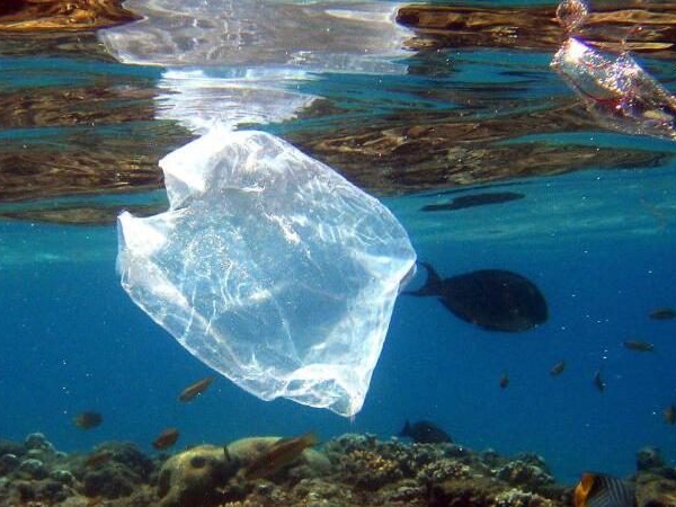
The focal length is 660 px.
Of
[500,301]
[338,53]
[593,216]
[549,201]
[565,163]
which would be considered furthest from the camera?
[593,216]

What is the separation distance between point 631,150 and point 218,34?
11589mm

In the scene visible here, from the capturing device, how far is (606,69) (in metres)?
6.43

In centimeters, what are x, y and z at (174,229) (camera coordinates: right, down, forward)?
(-140, -21, 563)

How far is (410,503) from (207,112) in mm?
7435

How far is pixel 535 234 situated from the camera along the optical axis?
32.0 m

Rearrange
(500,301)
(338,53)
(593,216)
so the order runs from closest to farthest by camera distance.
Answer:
(338,53)
(500,301)
(593,216)

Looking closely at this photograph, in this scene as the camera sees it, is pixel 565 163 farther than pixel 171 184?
Yes

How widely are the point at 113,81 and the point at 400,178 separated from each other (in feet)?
30.3

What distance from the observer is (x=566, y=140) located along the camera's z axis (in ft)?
48.8

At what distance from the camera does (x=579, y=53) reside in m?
7.23

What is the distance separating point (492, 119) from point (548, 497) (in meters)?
7.03

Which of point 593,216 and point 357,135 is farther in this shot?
point 593,216

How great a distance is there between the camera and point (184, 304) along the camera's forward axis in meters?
5.39

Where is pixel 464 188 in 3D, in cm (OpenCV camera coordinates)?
(375, -192, 1969)

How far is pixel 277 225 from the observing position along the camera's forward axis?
19.2ft

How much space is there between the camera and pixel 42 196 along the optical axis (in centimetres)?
1797

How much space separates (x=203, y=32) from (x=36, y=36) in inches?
80.5

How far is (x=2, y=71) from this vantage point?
30.2 feet

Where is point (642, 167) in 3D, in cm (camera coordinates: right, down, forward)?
(831, -235, 1818)

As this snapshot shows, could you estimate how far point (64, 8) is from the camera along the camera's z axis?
749cm

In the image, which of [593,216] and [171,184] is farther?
[593,216]

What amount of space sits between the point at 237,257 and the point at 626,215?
25082mm
